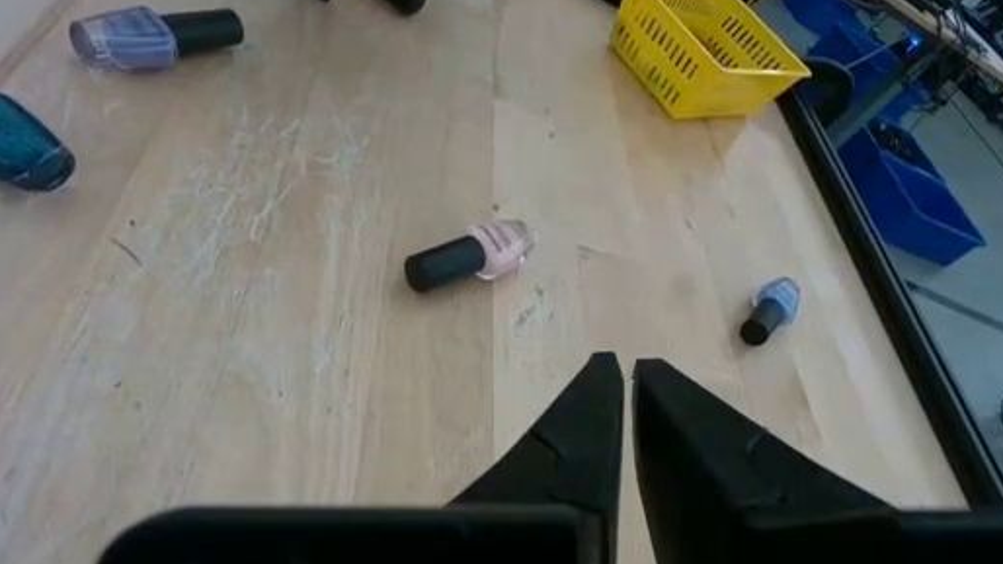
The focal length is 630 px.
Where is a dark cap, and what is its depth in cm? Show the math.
Pixel: (209, 32)
Edges: (174, 36), (239, 21)
Apparent size = √((239 - 174)² + (36 - 21)²) = 67 px
True size ≈ 2.8 cm
Distance from the camera = focal length × true size / apparent size = 630 × 2.8 / 67 = 26.3 cm
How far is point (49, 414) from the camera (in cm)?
16.5
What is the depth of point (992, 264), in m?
3.252
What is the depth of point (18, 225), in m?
0.189
